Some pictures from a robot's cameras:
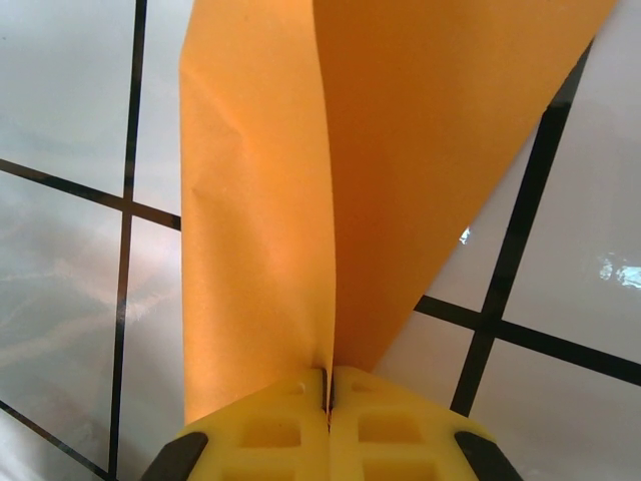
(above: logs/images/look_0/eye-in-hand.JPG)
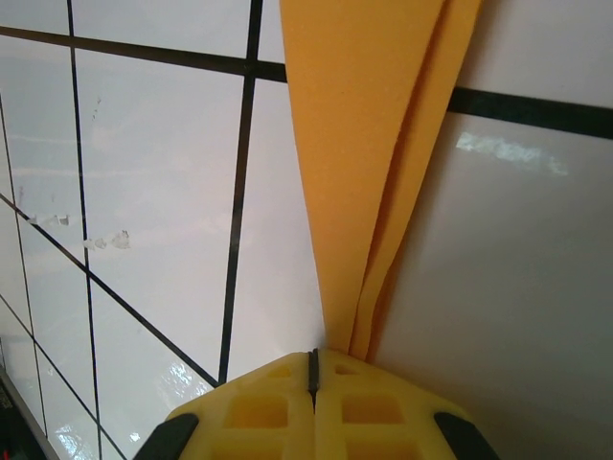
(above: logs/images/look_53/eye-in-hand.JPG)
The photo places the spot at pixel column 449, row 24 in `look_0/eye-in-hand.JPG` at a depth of 67 millimeters.
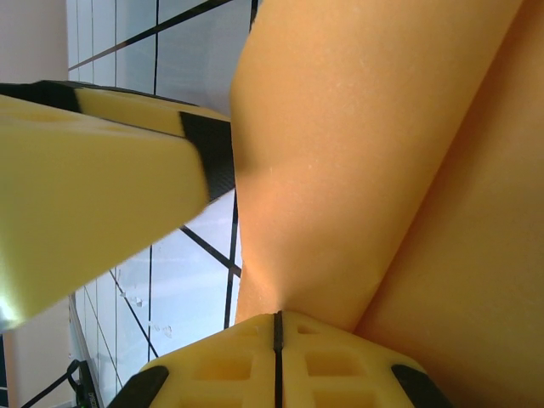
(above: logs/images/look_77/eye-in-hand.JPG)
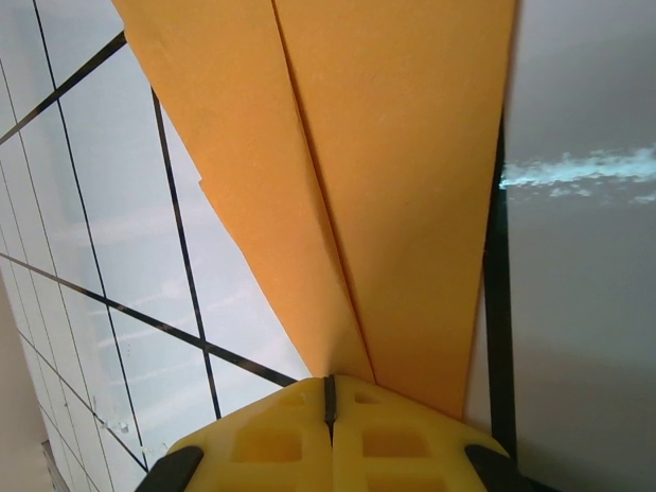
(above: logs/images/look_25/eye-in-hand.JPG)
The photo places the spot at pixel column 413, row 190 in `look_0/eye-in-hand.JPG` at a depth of 75 millimeters.
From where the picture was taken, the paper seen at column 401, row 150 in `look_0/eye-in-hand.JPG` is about 74 millimeters away.
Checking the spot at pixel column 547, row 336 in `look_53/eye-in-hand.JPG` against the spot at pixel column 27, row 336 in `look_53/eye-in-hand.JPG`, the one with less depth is the spot at pixel column 547, row 336 in `look_53/eye-in-hand.JPG`.
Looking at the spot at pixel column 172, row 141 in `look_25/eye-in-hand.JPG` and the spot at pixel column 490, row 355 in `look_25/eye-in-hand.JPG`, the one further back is the spot at pixel column 172, row 141 in `look_25/eye-in-hand.JPG`.
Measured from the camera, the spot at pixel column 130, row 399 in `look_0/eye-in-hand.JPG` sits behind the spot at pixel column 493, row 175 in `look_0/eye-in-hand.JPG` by 56 millimeters.
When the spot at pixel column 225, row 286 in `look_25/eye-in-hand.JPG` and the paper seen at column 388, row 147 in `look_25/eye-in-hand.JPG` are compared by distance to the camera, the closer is the paper seen at column 388, row 147 in `look_25/eye-in-hand.JPG`.
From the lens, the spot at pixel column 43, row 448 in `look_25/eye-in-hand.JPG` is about 631 millimeters away.
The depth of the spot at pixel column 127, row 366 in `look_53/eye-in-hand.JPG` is 174 millimeters.
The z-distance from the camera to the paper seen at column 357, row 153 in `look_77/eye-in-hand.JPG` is 76 millimeters.
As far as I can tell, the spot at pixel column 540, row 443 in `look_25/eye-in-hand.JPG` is 63 millimeters from the camera.
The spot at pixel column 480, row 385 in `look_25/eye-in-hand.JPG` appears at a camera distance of 68 millimeters.
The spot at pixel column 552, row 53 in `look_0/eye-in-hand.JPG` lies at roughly 65 millimeters from the camera.
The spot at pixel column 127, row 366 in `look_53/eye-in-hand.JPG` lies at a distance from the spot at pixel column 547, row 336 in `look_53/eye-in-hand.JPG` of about 172 millimeters.
